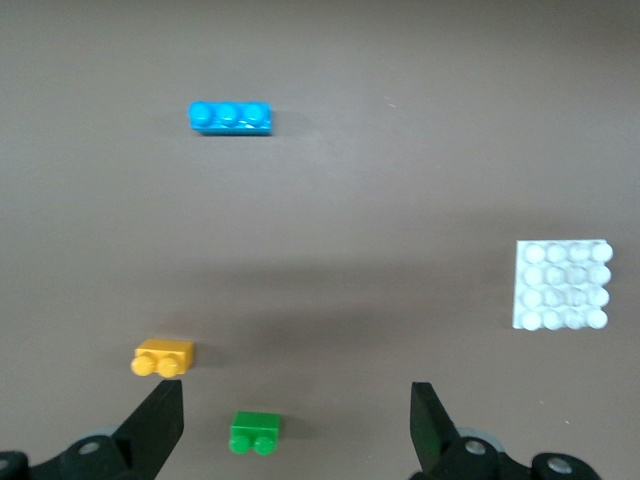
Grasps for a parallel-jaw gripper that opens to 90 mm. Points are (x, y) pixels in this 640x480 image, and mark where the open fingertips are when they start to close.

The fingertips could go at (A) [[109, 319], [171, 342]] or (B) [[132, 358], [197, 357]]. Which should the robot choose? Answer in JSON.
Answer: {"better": "B", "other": "finger_hits_object"}

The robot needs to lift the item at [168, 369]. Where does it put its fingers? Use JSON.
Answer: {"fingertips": [[134, 343], [194, 370]]}

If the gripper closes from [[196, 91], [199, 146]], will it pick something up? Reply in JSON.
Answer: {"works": true}

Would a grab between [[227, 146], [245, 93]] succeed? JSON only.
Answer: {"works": true}

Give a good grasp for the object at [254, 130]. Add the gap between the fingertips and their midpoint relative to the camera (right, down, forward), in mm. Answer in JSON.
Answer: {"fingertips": [[232, 98], [233, 140]], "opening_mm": 51, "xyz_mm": [-113, -156, 485]}

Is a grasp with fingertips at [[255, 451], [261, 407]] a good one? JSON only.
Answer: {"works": true}

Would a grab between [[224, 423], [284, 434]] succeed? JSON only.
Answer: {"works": true}

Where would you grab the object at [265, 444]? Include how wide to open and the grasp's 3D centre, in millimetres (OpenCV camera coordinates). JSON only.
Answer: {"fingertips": [[249, 454], [259, 405]], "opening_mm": 75, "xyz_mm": [-95, 259, 536]}

